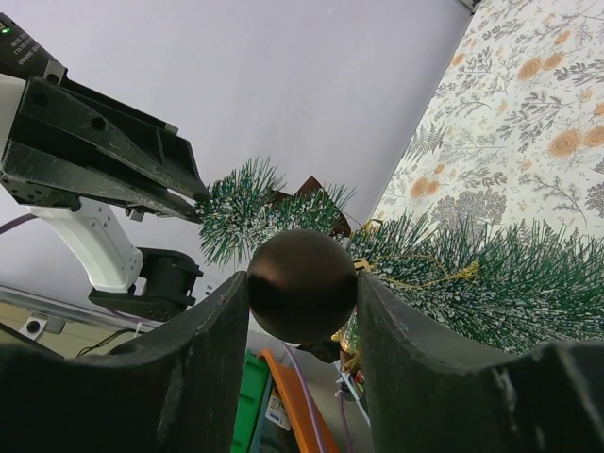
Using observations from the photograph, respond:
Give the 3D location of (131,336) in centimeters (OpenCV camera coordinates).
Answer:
(-39.9, 24.3, 84.1)

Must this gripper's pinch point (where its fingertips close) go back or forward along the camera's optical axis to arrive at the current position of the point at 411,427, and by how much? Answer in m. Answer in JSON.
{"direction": "back", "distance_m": 0.077}

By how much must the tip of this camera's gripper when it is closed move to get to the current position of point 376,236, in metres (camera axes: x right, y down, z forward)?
(0.044, -0.016, 0.072)

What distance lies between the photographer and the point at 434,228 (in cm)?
65.6

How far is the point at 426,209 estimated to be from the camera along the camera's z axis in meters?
0.690

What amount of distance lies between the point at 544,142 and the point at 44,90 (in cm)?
57.2

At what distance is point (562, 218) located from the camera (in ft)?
1.468

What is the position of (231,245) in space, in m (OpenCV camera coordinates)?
(-0.045, 0.009, 0.227)

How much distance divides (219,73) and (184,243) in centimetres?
37.5

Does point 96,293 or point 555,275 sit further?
point 96,293

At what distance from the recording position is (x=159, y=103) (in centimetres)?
76.1

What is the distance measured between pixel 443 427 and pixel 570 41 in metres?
0.678

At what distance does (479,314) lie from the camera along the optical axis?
201 mm

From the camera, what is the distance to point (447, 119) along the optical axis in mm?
738

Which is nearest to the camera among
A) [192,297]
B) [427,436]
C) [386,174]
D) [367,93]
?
[427,436]

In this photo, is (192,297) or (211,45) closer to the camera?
(192,297)

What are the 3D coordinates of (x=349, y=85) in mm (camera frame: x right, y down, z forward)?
(101, -335, 850)

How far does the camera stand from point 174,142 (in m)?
0.266

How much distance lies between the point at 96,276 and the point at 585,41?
0.746m

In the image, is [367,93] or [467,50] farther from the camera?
[367,93]

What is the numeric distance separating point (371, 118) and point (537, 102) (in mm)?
393

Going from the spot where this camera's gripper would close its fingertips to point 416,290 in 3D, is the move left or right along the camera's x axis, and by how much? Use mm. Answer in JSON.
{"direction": "right", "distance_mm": 63}

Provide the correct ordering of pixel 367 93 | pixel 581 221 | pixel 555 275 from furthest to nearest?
pixel 367 93 → pixel 581 221 → pixel 555 275

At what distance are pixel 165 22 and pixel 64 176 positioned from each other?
638 millimetres

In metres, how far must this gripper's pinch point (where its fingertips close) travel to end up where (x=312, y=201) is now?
0.087

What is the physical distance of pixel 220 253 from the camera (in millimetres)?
228

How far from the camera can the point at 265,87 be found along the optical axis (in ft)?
2.638
